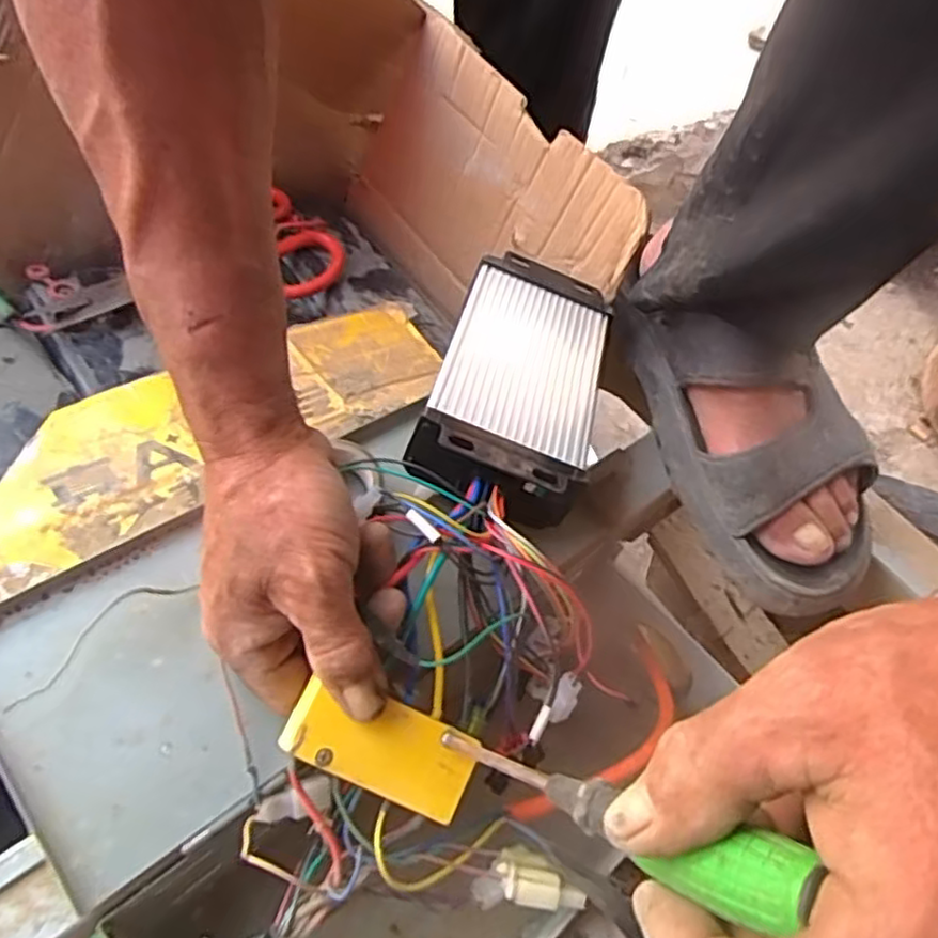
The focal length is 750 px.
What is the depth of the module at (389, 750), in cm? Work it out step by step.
Edges: (295, 706), (468, 785)
Physical size: about 8.0 cm
Size in the image = sqrt((468 - 295)^2 + (785 - 706)^2) = 190 px
Distance = focal length * physical size / size in the image = 750 * 8.0 / 190 = 31.6 cm
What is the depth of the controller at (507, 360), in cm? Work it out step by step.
Edges: (566, 276), (495, 468)
Physical size: about 11.6 cm
Size in the image = sqrt((566 - 495)^2 + (468 - 276)^2) = 205 px
Distance = focal length * physical size / size in the image = 750 * 11.6 / 205 = 42.4 cm
